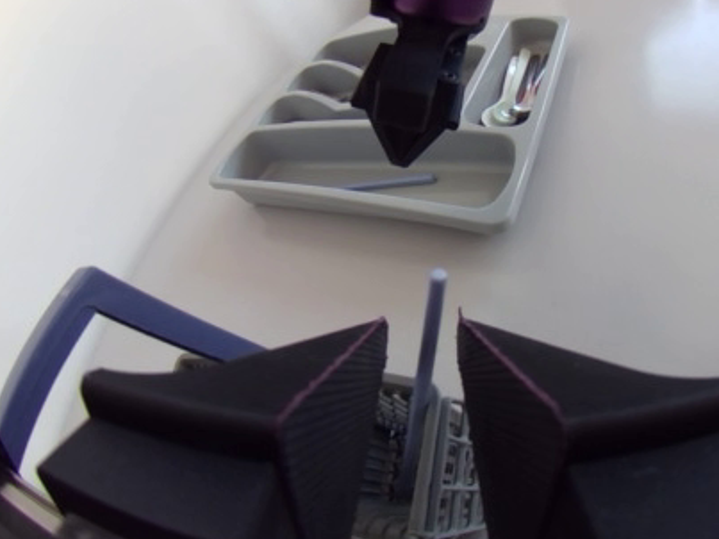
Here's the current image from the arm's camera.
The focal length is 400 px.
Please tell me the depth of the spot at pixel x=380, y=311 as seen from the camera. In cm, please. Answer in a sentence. The spot at pixel x=380, y=311 appears at a camera distance of 30.2 cm.
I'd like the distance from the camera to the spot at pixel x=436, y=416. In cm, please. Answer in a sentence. The estimated depth of the spot at pixel x=436, y=416 from the camera is 11.7 cm.
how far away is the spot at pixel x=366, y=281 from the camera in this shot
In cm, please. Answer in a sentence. Looking through the camera, the spot at pixel x=366, y=281 is about 32.5 cm away.
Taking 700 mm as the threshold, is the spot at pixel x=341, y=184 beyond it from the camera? no
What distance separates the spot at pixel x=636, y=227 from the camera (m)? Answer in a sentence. The camera is separated from the spot at pixel x=636, y=227 by 0.223 m.
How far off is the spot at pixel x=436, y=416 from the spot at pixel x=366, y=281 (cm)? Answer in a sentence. In the real scene, the spot at pixel x=366, y=281 and the spot at pixel x=436, y=416 are separated by 21.2 cm, point to point.
